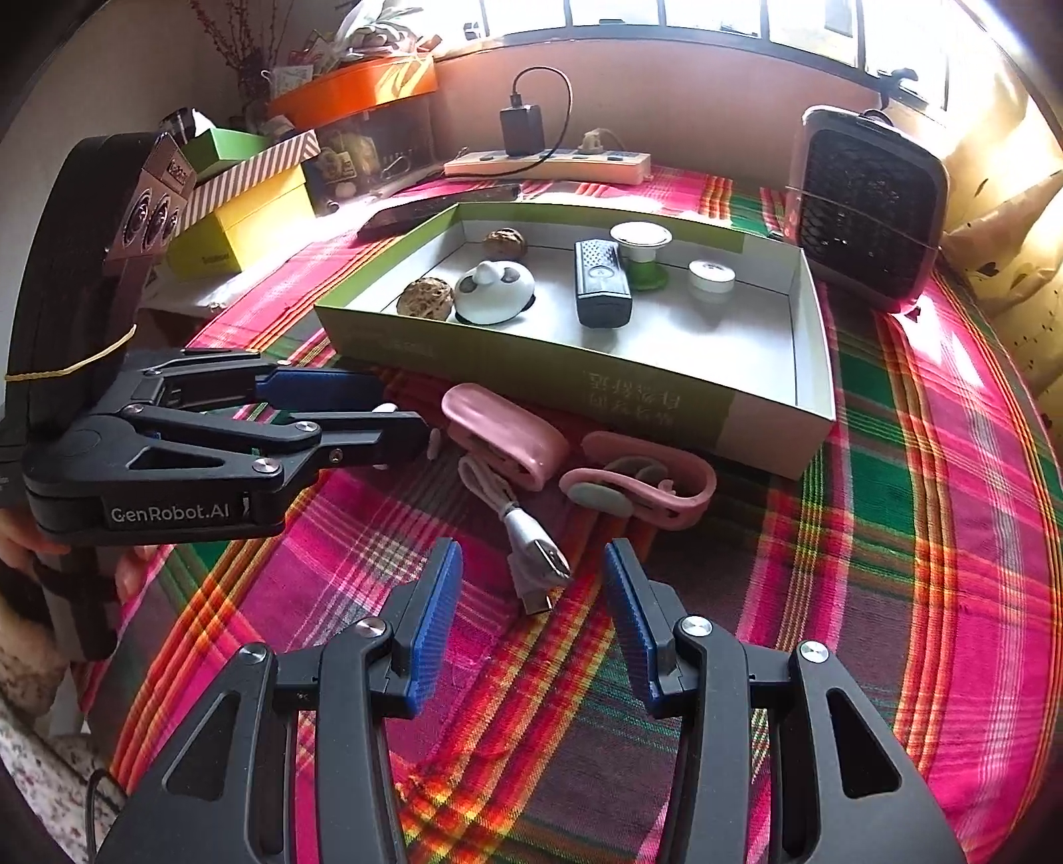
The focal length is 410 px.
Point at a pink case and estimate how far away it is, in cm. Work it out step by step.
Position in the image: (496, 430)
Endpoints: (442, 400), (558, 468)
Span in the image = √((558 − 442)² + (468 − 400)²) = 134 px
Real span ≈ 4.8 cm
Depth = focal length × real span / span in the image = 410 × 4.8 / 134 = 14.7 cm
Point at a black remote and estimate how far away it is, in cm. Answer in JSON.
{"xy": [603, 295], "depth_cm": 17.9}
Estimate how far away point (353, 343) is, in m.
0.196
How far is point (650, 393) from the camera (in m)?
0.134
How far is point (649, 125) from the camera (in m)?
0.419
